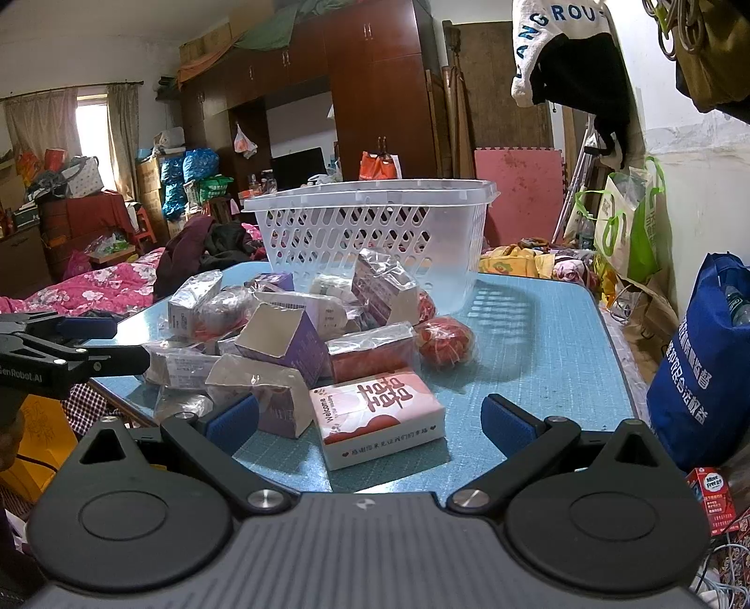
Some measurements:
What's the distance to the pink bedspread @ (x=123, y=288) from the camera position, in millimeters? 1408 millimeters
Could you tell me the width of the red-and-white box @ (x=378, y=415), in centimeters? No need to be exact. 7 centimeters
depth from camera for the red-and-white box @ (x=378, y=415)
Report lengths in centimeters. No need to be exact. 19 centimeters
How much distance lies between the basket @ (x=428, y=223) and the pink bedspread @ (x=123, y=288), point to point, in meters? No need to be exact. 1.68 meters
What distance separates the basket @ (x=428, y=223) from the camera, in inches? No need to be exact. 12 inches
